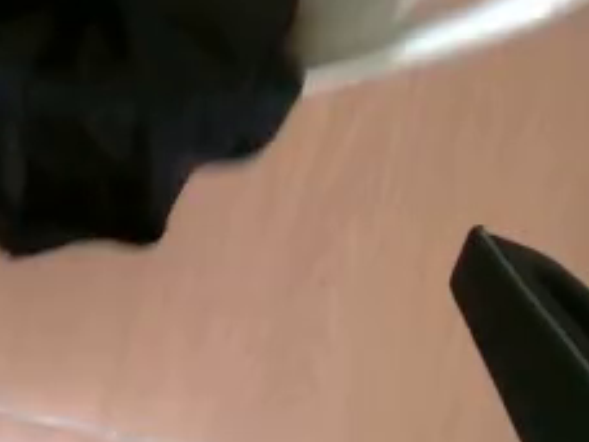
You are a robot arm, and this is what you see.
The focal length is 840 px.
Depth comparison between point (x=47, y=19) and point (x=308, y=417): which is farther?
point (x=308, y=417)
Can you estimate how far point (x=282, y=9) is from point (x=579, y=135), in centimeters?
40.4
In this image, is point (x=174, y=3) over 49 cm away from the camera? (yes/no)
no
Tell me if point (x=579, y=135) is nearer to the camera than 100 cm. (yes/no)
yes
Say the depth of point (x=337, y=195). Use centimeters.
65.4
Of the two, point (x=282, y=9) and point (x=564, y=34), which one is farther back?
point (x=564, y=34)
